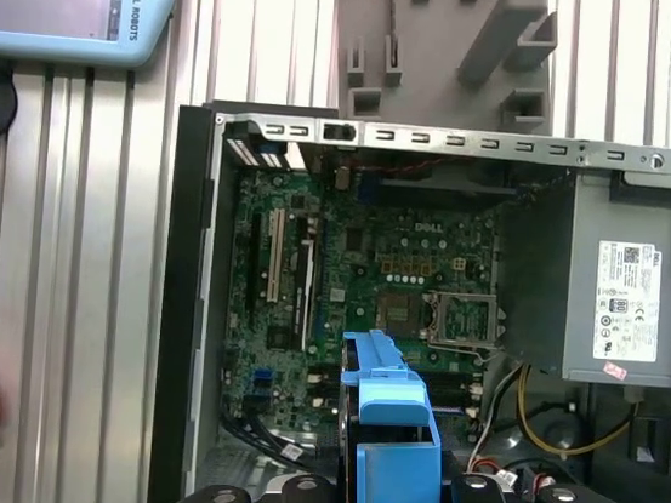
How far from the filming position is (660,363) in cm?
30.5

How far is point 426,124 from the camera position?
47.0cm

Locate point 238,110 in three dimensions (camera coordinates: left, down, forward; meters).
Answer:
(0.064, -0.092, 0.321)

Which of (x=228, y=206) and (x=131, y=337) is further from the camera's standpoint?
(x=131, y=337)

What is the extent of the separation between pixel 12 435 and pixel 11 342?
91 millimetres

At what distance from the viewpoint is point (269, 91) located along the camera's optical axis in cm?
48.2

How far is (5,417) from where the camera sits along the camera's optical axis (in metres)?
0.470

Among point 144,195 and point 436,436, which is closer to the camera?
point 436,436

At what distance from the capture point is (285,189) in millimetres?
457

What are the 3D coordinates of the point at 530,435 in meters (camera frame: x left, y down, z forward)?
(-0.171, 0.161, 0.409)

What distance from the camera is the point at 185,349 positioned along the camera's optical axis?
11.62 inches

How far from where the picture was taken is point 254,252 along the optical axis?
44.9 cm

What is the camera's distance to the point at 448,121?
470 millimetres

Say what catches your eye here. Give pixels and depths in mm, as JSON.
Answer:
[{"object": "grey power-supply box", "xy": [614, 293], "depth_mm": 308}]

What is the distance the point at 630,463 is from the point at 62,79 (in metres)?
0.622

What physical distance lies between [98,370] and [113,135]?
231mm

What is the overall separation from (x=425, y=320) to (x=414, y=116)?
197mm

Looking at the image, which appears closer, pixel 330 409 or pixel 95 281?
pixel 330 409
